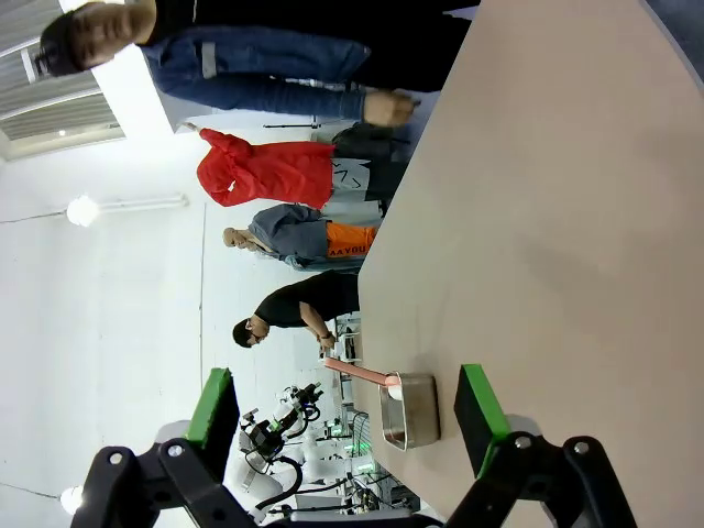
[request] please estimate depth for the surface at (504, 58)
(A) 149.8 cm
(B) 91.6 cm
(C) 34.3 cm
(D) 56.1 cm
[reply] C
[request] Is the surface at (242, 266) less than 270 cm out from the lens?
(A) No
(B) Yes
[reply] A
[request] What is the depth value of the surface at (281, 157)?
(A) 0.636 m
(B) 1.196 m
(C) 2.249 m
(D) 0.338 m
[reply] C
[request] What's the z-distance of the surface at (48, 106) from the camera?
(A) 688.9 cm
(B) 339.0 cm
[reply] B
